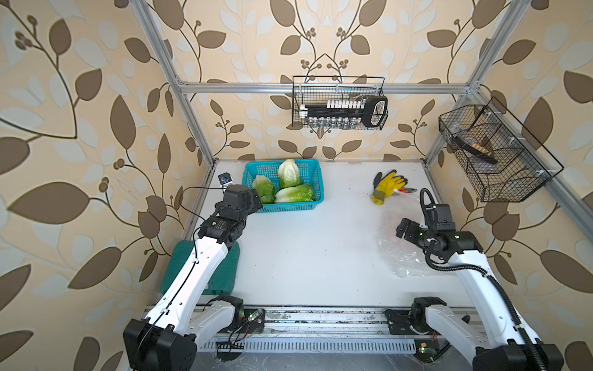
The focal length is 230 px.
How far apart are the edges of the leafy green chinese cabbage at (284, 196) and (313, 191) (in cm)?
12.9
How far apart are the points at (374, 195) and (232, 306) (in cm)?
73.0
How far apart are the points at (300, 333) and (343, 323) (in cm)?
14.7
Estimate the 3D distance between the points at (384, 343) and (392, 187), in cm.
62.6
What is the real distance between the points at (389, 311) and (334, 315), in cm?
18.6
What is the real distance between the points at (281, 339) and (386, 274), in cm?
42.7
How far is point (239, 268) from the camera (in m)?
0.878
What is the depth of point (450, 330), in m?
0.550
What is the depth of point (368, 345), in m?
0.714
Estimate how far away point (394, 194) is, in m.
1.059
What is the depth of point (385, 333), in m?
0.739
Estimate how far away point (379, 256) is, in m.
0.878
